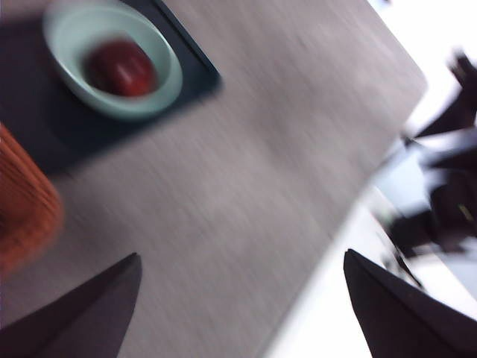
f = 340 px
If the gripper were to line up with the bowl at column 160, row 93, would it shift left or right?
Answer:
Left
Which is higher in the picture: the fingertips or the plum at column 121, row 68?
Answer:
The plum at column 121, row 68
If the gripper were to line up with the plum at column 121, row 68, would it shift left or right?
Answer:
Left
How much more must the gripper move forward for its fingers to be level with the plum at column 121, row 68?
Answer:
254 millimetres
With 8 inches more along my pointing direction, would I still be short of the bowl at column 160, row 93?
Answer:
Yep
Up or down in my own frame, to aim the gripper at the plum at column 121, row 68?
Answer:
Up
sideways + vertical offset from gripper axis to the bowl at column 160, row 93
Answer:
Left by 90 millimetres, then up by 30 millimetres
